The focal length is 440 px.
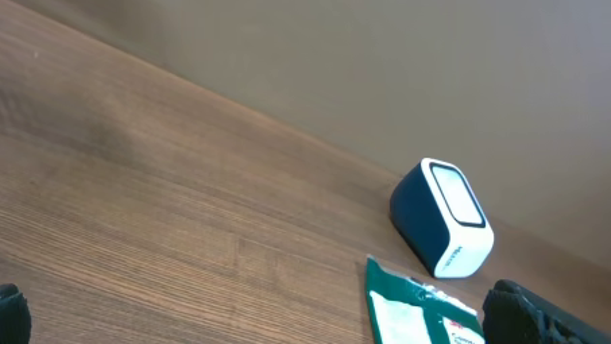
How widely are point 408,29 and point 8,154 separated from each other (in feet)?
1.604

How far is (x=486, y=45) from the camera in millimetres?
616

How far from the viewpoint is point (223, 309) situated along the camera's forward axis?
1.030 ft

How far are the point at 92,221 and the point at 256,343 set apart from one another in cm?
14.8

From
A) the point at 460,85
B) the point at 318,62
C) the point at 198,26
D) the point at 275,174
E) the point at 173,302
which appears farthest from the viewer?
the point at 460,85

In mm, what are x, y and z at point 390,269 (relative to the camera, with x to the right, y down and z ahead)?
(87, 101, 476)

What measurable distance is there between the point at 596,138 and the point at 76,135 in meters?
0.744

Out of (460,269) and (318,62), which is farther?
(318,62)

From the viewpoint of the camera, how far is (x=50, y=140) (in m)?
0.352

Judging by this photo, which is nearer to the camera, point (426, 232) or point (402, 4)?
point (426, 232)

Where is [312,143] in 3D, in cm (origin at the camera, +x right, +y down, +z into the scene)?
(0.8, -4.1, 63.8)

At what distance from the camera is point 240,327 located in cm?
30.9

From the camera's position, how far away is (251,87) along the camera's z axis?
610mm

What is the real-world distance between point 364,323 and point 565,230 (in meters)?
0.605

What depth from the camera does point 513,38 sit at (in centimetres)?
61.4

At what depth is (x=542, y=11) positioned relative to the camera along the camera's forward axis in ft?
1.963

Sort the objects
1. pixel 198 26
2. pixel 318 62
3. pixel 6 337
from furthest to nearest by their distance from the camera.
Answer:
pixel 318 62, pixel 198 26, pixel 6 337

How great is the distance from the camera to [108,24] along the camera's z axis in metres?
0.537

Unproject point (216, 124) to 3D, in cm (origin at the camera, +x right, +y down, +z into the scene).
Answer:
(-11.1, -5.8, 53.2)

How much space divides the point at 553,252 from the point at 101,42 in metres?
0.799

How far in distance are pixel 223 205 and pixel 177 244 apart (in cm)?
7.9

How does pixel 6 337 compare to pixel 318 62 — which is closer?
pixel 6 337

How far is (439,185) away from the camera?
51.9cm
